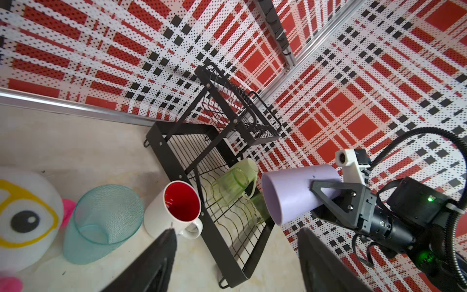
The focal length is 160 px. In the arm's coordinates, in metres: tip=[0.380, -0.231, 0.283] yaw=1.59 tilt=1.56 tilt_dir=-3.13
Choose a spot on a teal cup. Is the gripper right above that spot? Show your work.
Teal cup: pixel (101, 220)
Going straight down, the gripper lands: below the image
Offset right in the image ≈ -0.075 m
Offset up in the image ≈ 0.121 m
Image right, in the arm's axes = (cos(yaw), sin(yaw)) = (cos(1.59), sin(1.59)) = (-0.019, 1.000)
Image up, in the arm's axes = (-sin(yaw), cos(yaw)) = (-1.000, -0.019)
Move = offset right × image right + offset up × image up = -0.075 × (-0.019, 1.000) + 0.121 × (-1.000, -0.019) = (-0.120, -0.077) m
Target = tip + move = (0.380, -0.231) + (-0.120, -0.077) = (0.260, -0.308) m
Length of the move = √((-0.120)² + (-0.077)²) = 0.143 m
Lined up (within 0.02 m)? 0.143 ≥ 0.02, so no
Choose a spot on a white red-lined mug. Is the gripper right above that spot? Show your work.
White red-lined mug: pixel (161, 217)
Going straight down, the gripper lands: below the image
Offset right in the image ≈ 0.003 m
Offset up in the image ≈ 0.142 m
Image right, in the arm's axes = (cos(yaw), sin(yaw)) = (cos(1.59), sin(1.59)) = (-0.019, 1.000)
Image up, in the arm's axes = (-sin(yaw), cos(yaw)) = (-1.000, -0.019)
Move = offset right × image right + offset up × image up = 0.003 × (-0.019, 1.000) + 0.142 × (-1.000, -0.019) = (-0.142, 0.000) m
Target = tip + move = (0.380, -0.231) + (-0.142, 0.000) = (0.238, -0.231) m
Length of the move = √((-0.142)² + 0.000²) = 0.142 m
Lined up (within 0.02 m)? 0.142 ≥ 0.02, so no
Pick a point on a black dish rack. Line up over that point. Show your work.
Black dish rack: pixel (214, 242)
Going straight down, the gripper lands: below the image
Offset right in the image ≈ 0.132 m
Offset up in the image ≈ 0.160 m
Image right, in the arm's axes = (cos(yaw), sin(yaw)) = (cos(1.59), sin(1.59)) = (-0.019, 1.000)
Image up, in the arm's axes = (-sin(yaw), cos(yaw)) = (-1.000, -0.019)
Move = offset right × image right + offset up × image up = 0.132 × (-0.019, 1.000) + 0.160 × (-1.000, -0.019) = (-0.163, 0.129) m
Target = tip + move = (0.380, -0.231) + (-0.163, 0.129) = (0.217, -0.102) m
Length of the move = √((-0.163)² + 0.129²) = 0.208 m
Lined up before moving (within 0.02 m)? 0.208 ≥ 0.02, so no
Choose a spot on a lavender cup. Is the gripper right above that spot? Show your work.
Lavender cup: pixel (290, 195)
Going straight down, the gripper lands: below the image
Offset right in the image ≈ 0.134 m
Offset up in the image ≈ 0.138 m
Image right, in the arm's axes = (cos(yaw), sin(yaw)) = (cos(1.59), sin(1.59)) = (-0.019, 1.000)
Image up, in the arm's axes = (-sin(yaw), cos(yaw)) = (-1.000, -0.019)
Move = offset right × image right + offset up × image up = 0.134 × (-0.019, 1.000) + 0.138 × (-1.000, -0.019) = (-0.141, 0.131) m
Target = tip + move = (0.380, -0.231) + (-0.141, 0.131) = (0.239, -0.100) m
Length of the move = √((-0.141)² + 0.131²) = 0.192 m
Lined up (within 0.02 m)? 0.192 ≥ 0.02, so no
